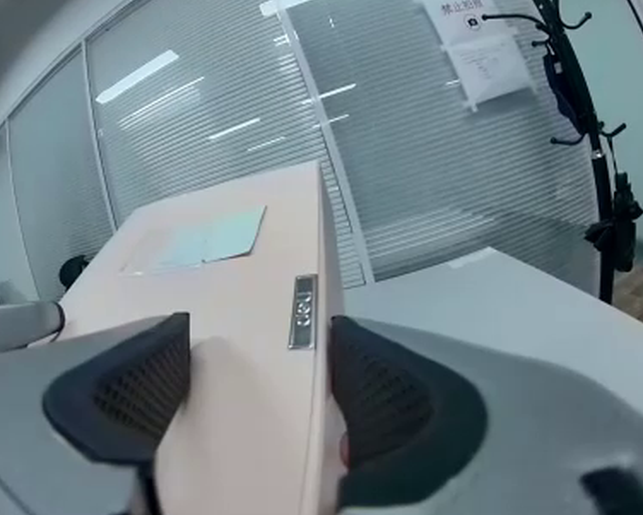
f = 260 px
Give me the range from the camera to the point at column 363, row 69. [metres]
about 0.766 metres

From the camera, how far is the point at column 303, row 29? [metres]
about 0.720 metres

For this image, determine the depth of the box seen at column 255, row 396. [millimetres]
about 105 millimetres

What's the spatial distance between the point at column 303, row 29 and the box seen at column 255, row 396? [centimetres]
about 108.2 centimetres

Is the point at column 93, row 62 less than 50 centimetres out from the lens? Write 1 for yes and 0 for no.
0

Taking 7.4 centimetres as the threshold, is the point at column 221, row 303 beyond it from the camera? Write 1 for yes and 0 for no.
1

